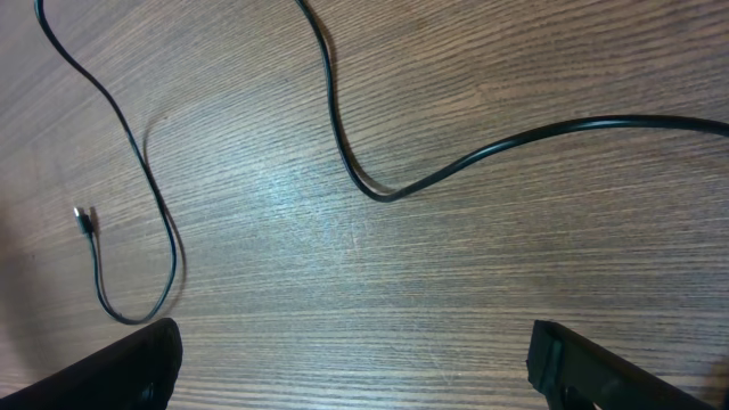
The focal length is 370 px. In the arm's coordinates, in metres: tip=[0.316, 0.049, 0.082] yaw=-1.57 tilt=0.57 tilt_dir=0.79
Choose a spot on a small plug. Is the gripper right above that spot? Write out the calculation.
Small plug: at (82, 218)
Where the gripper would land: (442, 269)
Offset right in the image ≈ -0.307 m
Offset up in the image ≈ 0.014 m
Image right, in the arm's axes = (cos(yaw), sin(yaw)) = (cos(-1.57), sin(-1.57)) = (0.001, -1.000)
Image up, in the arm's axes = (-sin(yaw), cos(yaw)) = (1.000, 0.001)
Move = offset right × image right + offset up × image up = -0.307 × (0.001, -1.000) + 0.014 × (1.000, 0.001) = (0.014, 0.307) m
Target = tip + move = (0.316, 0.049) + (0.014, 0.307) = (0.330, 0.356) m
Length of the move = √(0.014² + 0.307²) = 0.307 m
Lined up (within 0.02 m)? 0.307 ≥ 0.02, so no
